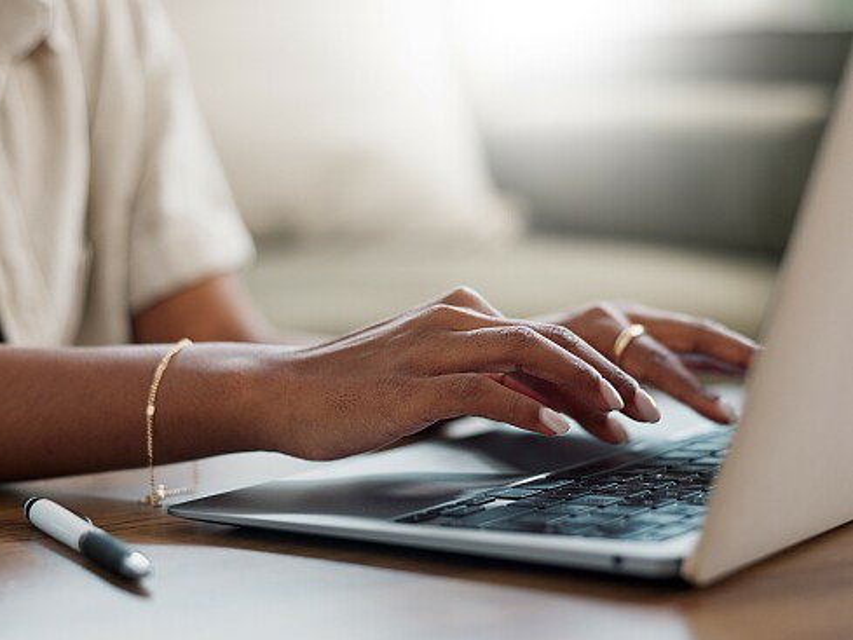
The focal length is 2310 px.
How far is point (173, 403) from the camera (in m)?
1.118
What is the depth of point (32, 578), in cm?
93.8
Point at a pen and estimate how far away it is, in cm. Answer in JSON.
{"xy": [86, 537], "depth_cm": 95.9}
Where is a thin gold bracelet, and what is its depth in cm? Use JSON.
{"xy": [150, 424], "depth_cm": 112.2}
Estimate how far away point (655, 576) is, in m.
0.874
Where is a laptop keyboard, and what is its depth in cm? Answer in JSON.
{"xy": [600, 499], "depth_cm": 97.4}
